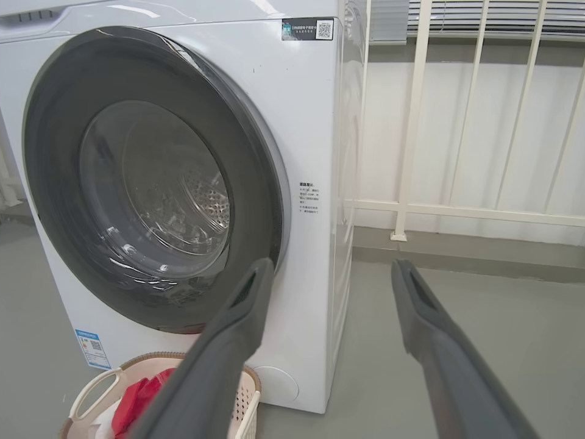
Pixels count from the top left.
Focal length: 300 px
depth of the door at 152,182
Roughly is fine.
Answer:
The distance between the lens and the door at 152,182 is 55 cm.
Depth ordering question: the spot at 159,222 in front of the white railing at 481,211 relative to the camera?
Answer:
Yes
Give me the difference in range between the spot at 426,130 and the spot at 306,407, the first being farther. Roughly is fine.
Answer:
Depth-wise, the spot at 426,130 exceeds the spot at 306,407 by 58 cm.
